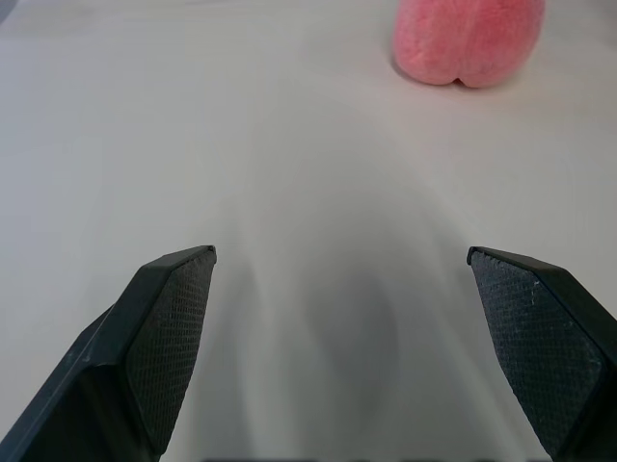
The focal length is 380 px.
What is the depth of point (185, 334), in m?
0.08
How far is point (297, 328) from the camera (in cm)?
11.7
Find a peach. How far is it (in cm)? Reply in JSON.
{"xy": [468, 39], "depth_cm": 17.4}
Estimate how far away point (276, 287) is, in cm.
12.6
